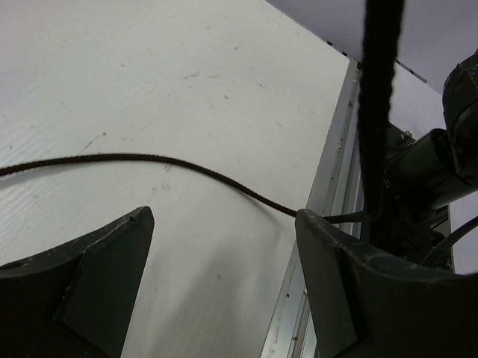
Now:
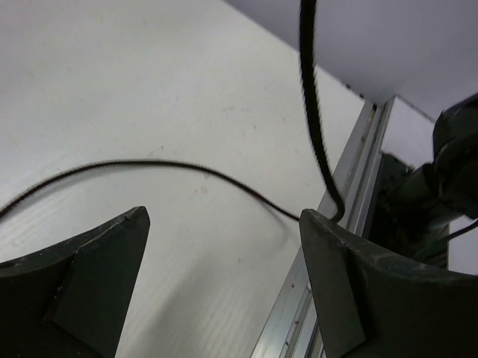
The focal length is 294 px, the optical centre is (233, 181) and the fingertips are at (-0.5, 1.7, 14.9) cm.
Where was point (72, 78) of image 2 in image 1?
out of view
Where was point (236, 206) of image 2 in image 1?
[211, 202]
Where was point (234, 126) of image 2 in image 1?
[200, 98]
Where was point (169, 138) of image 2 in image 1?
[113, 120]
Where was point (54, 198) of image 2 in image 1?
out of view
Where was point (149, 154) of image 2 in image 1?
[87, 146]
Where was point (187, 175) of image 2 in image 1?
[143, 169]
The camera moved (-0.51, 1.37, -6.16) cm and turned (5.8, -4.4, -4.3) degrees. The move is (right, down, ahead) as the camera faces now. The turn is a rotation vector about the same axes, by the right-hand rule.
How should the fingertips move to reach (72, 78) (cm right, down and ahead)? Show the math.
Match in image 1: out of view, so can't triangulate
Estimated depth ≈ 28.6 cm
Right of the camera ≈ -15.8 cm
Down from the camera ≈ -10.2 cm
From the fingertips = (right, down, depth) - fingertips = (-15.8, -10.2, 28.6) - (-0.5, 1.7, 14.9) = (-15.3, -11.9, 13.7) cm
Would closing now pinch that exact spot? no
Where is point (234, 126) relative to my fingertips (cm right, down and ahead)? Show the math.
Match in image 1: (200, 98)
Lens distortion: small
With the camera's turn undone = (200, 98) rotated by (-5.8, 4.4, 4.3) degrees = (228, 128)
Disparity in x = 228 - 234 = -6 px, too small to triangulate
Estimated depth ≈ 33.9 cm
Right of the camera = (x - centre x) × depth / focal length = (234 - 233) × 33.9 / 294 = 0.1 cm
Down from the camera = (y - centre y) × depth / focal length = (126 - 181) × 33.9 / 294 = -6.3 cm
From the fingertips = (right, down, depth) - fingertips = (0.1, -6.3, 33.9) - (-0.5, 1.7, 14.9) = (0.6, -8.0, 19.0) cm
Would closing now pinch that exact spot? no
